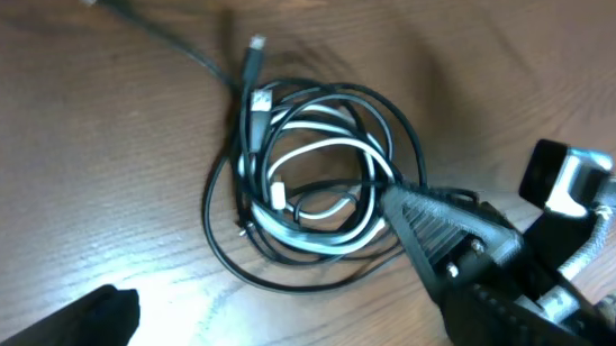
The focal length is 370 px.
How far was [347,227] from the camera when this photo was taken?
0.296 metres

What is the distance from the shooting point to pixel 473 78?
0.374 m

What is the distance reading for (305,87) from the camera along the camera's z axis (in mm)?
280

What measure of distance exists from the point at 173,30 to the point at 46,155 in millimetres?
109

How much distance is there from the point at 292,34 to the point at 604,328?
0.275 m

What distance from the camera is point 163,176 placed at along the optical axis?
240 millimetres

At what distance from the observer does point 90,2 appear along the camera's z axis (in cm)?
21.3

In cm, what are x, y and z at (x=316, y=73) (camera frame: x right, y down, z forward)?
(0.6, -7.8, 28.9)

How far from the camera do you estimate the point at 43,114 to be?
0.206m

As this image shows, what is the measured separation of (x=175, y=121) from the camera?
24.2 cm

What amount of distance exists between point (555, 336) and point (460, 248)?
0.542 feet

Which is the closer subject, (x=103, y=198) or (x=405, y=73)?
(x=103, y=198)

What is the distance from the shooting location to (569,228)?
0.226 m

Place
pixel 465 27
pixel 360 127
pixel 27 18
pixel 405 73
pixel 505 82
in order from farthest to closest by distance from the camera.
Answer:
pixel 505 82
pixel 465 27
pixel 405 73
pixel 360 127
pixel 27 18

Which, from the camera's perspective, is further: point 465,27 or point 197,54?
point 465,27

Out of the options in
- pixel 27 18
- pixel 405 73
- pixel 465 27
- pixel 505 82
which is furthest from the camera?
pixel 505 82

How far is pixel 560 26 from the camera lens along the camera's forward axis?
437 millimetres

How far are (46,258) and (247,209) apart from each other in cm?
12.8

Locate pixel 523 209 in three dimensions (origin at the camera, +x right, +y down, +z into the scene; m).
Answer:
(0.252, 0.043, 0.433)

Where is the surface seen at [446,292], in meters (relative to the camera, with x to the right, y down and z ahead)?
(0.084, 0.073, 0.222)

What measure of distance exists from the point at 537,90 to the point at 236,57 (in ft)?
1.172

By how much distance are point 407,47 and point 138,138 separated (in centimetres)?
23.8

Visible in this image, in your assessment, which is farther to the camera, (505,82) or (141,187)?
(505,82)
